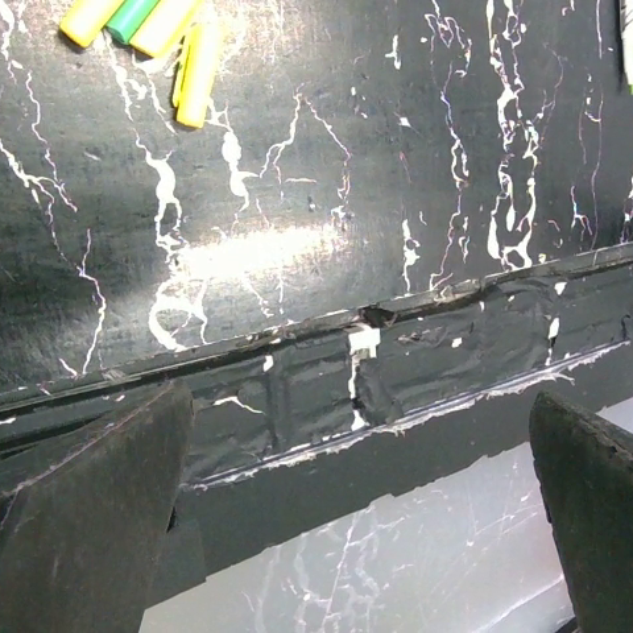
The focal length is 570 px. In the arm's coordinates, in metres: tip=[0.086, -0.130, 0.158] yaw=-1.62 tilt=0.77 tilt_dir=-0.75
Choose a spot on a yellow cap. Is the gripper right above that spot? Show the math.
Yellow cap: pixel (172, 29)
Spot straight below the gripper: (197, 280)
Error right in the image ~ -0.004 m
Error up in the image ~ 0.107 m
Image right, in the arm's axes = (cos(yaw), sin(yaw)) = (cos(-1.62), sin(-1.62)) = (-0.049, -0.999)
Image up, in the arm's axes = (-sin(yaw), cos(yaw)) = (0.999, -0.049)
Move = error right * image right + error up * image up = -0.004 * (-0.049, -0.999) + 0.107 * (0.999, -0.049) = (0.107, -0.001) m
New position = tip + move = (0.086, -0.130) + (0.107, -0.001) = (0.193, -0.131) m
Distance to move = sqrt(0.107**2 + (-0.001)**2) = 0.107 m
Lined up (within 0.02 m)? 0.107 >= 0.02, so no
